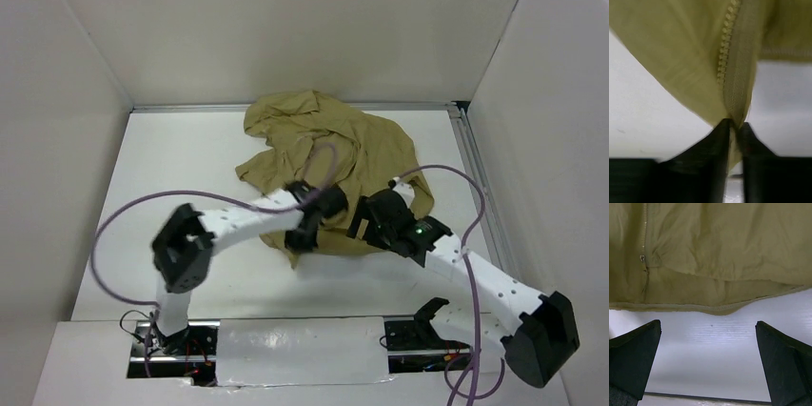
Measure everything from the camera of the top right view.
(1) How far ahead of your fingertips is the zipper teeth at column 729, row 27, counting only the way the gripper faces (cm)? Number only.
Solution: 6.7
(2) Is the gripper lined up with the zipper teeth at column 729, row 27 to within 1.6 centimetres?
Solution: No
